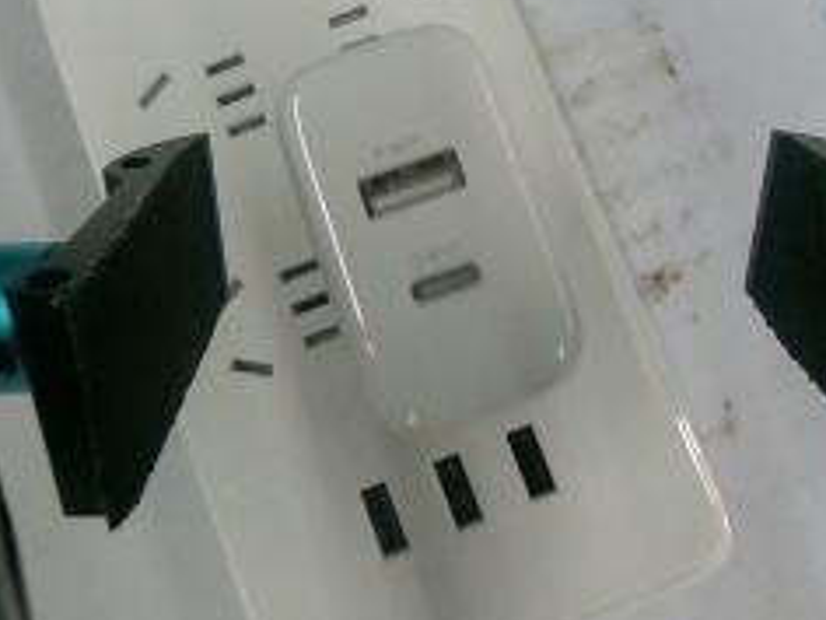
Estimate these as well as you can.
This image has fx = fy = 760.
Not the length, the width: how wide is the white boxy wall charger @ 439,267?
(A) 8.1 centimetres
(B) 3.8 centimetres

B

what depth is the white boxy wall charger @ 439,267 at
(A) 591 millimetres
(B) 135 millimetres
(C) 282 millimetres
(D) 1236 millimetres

B

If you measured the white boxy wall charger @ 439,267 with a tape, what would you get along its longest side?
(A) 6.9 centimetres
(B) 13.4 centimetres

A

